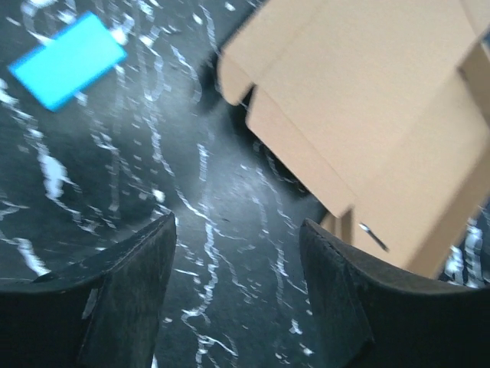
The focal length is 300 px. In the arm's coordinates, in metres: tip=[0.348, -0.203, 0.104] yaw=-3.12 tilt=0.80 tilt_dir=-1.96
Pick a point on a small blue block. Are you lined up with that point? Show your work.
Small blue block: at (62, 67)
Spot straight below the gripper: (194, 194)
Error right in the picture ≈ -0.081 m
Error up in the picture ≈ 0.084 m
Picture right, in the arm's axes = (cos(yaw), sin(yaw)) = (cos(-3.12), sin(-3.12)) = (-1.000, -0.022)
Picture up, in the arm's axes = (-sin(yaw), cos(yaw)) = (0.022, -1.000)
Move = error right · picture right + error up · picture up = -0.081 · (-1.000, -0.022) + 0.084 · (0.022, -1.000) = (0.083, -0.082) m
Goal = tip + move = (0.348, -0.203) + (0.083, -0.082) = (0.431, -0.285) m
Length of the move = √(0.083² + (-0.082)²) = 0.117 m
Lined up (within 0.02 m)? 0.117 ≥ 0.02, so no
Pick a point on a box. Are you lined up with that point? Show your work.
Box: at (363, 105)
Spot straight below the gripper: (194, 194)
Error right in the picture ≈ 0.129 m
Error up in the picture ≈ 0.068 m
Picture right, in the arm's axes = (cos(yaw), sin(yaw)) = (cos(-3.12), sin(-3.12)) = (-1.000, -0.022)
Picture up, in the arm's axes = (-sin(yaw), cos(yaw)) = (0.022, -1.000)
Move = error right · picture right + error up · picture up = 0.129 · (-1.000, -0.022) + 0.068 · (0.022, -1.000) = (-0.128, -0.071) m
Goal = tip + move = (0.348, -0.203) + (-0.128, -0.071) = (0.220, -0.274) m
Length of the move = √((-0.128)² + (-0.071)²) = 0.146 m
Lined up (within 0.02 m)? 0.146 ≥ 0.02, so no
